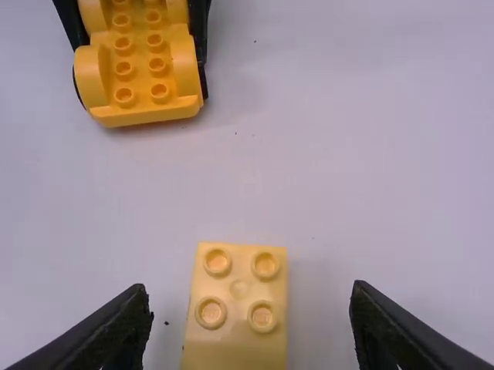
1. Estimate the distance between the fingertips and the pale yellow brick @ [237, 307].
About 0.6cm.
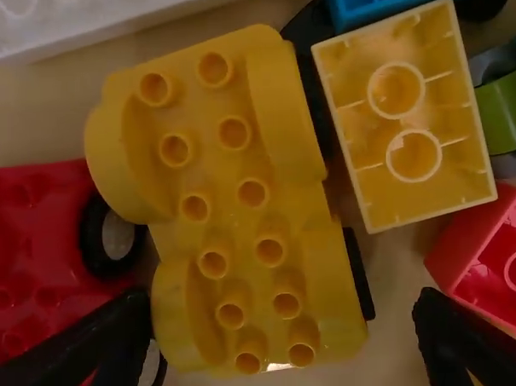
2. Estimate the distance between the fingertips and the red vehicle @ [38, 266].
About 7.0cm.
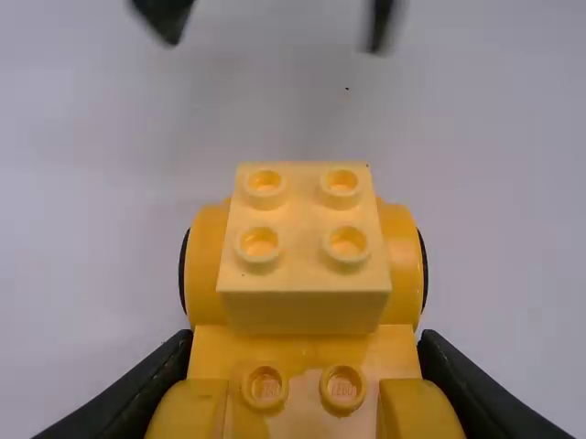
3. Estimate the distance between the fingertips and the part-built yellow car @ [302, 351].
About 1.7cm.
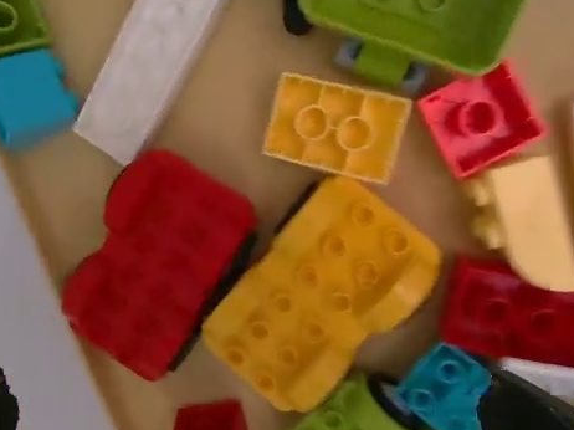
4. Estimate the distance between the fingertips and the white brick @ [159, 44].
About 15.6cm.
